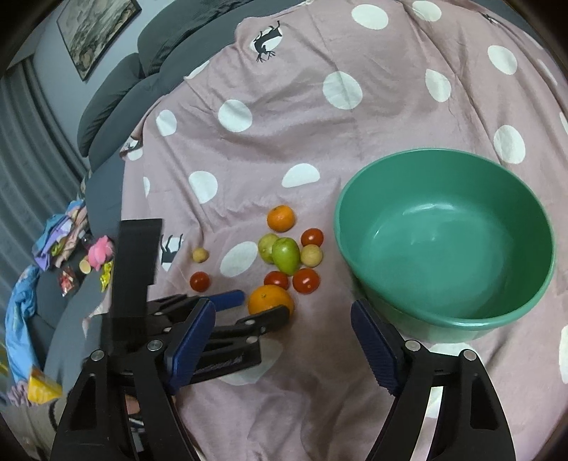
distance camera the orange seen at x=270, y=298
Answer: 8.0 in
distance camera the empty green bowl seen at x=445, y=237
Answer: 7.7 in
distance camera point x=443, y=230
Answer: 8.0 in
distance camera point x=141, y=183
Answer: 18.6 in
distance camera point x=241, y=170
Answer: 16.1 in
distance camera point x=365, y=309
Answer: 4.0 in
